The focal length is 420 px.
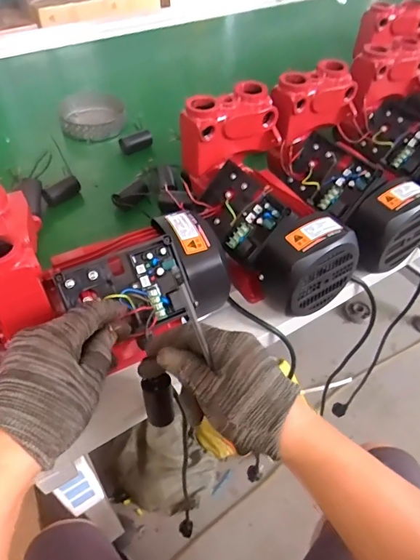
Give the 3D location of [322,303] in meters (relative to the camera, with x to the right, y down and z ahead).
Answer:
(0.141, 0.030, 0.526)

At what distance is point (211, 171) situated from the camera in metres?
0.583

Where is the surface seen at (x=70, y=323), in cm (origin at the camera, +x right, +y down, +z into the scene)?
(-10.9, 3.4, 32.6)

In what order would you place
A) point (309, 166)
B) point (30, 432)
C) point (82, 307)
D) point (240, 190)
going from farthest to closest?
point (309, 166) > point (240, 190) > point (82, 307) > point (30, 432)

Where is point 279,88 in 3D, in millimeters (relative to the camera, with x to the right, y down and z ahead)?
(90, -250, 546)

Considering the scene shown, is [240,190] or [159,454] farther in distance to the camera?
[159,454]

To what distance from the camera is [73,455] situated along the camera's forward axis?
47.4 cm

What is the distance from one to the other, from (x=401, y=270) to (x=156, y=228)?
3.617 ft

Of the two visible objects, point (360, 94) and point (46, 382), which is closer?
point (46, 382)

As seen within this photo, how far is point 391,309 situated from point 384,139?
2.871ft

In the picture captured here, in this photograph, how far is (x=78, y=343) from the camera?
326 millimetres

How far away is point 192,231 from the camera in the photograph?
0.468 m

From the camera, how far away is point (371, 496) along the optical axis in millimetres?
308

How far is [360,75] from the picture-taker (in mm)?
644

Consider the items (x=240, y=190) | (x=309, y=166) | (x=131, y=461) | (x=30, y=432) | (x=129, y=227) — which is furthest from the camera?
(x=131, y=461)

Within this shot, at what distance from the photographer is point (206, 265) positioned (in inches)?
18.27

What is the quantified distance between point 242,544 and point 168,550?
0.179 m

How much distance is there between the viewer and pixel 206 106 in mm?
506

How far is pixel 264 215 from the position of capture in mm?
489

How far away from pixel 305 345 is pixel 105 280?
1039mm

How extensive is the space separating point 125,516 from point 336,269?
2.904 ft

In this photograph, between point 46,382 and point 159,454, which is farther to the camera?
point 159,454
